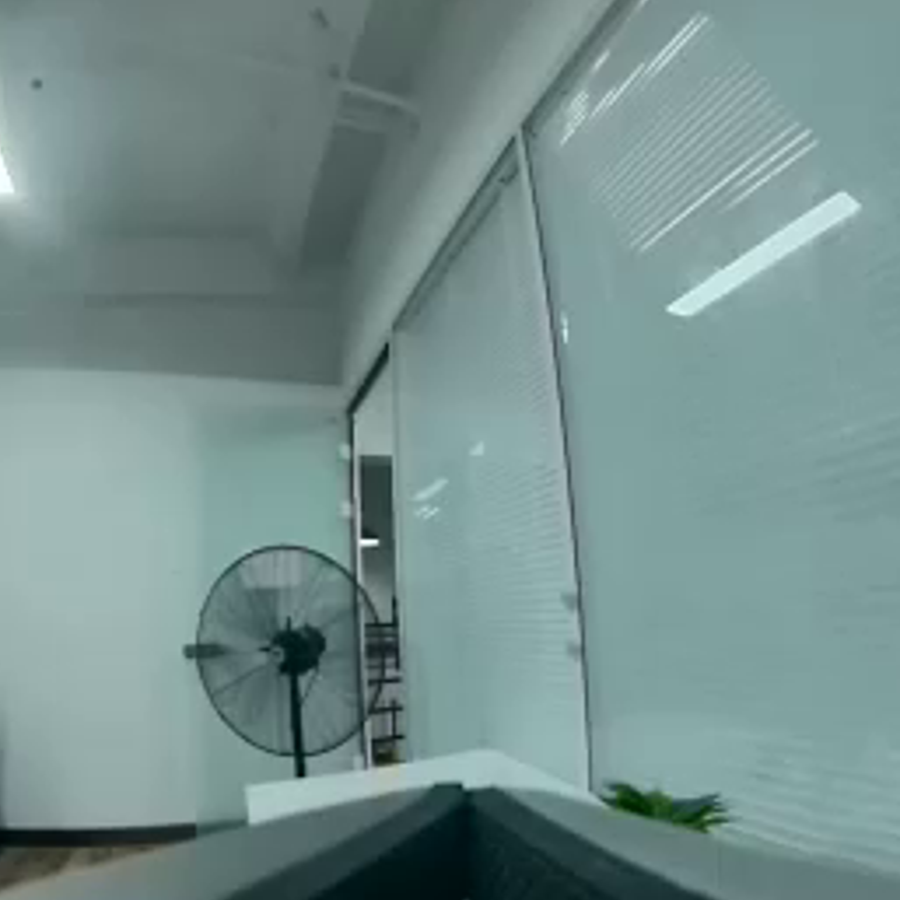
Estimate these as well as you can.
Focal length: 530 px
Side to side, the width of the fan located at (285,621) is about 0.73m.
